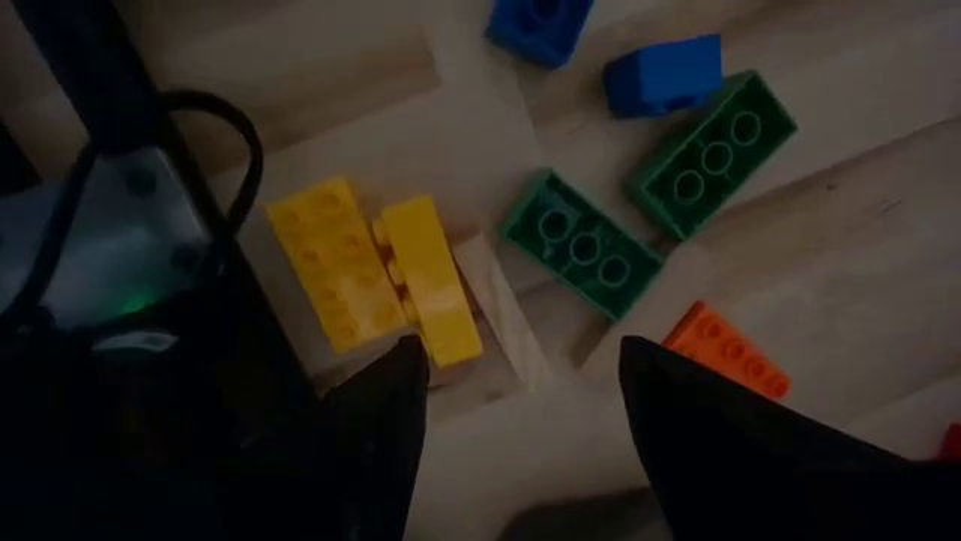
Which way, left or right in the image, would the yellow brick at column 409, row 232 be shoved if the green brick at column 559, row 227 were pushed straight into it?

left

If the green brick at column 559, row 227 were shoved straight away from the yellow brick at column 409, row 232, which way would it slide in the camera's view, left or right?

right

